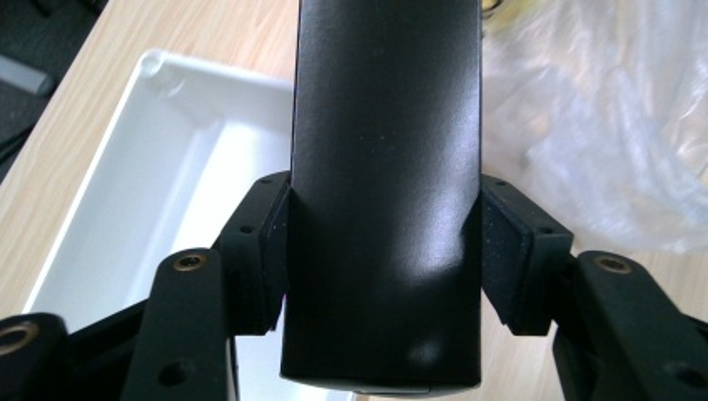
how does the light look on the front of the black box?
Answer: it leaves a bright, glossy reflection toward the lower right.
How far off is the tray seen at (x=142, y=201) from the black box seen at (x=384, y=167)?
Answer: 0.257 m
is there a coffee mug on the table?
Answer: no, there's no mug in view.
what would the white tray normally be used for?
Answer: it's normally used for holding or sorting items.
